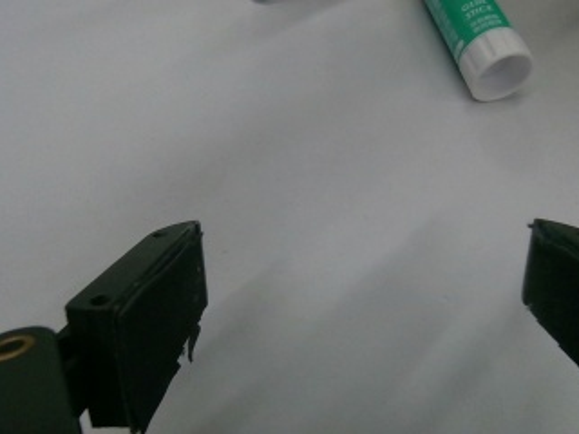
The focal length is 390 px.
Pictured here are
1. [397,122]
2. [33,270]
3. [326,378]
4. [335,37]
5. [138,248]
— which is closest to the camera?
[138,248]

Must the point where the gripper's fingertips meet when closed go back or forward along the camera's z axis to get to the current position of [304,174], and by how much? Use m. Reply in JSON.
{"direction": "forward", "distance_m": 0.034}

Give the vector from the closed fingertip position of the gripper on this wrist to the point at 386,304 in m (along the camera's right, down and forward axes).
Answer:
(0.010, 0.020, 0.008)

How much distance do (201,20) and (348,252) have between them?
0.137 metres

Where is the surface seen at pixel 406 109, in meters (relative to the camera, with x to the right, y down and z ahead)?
(0.049, -0.045, 0.159)

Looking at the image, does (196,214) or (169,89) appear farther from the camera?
(169,89)

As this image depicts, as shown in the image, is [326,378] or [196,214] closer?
[326,378]

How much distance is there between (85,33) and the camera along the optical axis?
0.624 feet

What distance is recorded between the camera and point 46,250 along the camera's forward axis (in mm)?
136

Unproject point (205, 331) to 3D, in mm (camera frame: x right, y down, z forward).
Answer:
(-25, 34, 120)

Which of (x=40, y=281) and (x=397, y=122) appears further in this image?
(x=397, y=122)

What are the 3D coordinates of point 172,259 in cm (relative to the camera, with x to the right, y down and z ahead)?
(-2.2, 0.8, 7.8)

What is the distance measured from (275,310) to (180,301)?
0.047 m

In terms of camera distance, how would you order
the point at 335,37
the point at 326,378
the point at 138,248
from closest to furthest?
the point at 138,248 → the point at 326,378 → the point at 335,37

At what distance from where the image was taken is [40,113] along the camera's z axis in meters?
0.167

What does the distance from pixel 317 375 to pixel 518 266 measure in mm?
75

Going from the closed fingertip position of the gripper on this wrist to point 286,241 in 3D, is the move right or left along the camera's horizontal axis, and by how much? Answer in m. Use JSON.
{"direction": "left", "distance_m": 0.021}

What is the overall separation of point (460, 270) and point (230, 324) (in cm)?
7.5

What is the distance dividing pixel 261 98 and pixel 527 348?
133 millimetres

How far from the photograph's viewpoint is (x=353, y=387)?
0.110 meters

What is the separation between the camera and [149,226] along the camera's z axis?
0.454 feet

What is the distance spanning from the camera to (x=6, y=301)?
0.128 meters

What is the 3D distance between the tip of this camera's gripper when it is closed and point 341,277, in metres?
0.018

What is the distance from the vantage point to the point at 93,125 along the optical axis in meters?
0.162

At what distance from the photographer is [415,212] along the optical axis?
136 millimetres

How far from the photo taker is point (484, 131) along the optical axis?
15.2 centimetres

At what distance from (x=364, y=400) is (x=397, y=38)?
0.157 meters
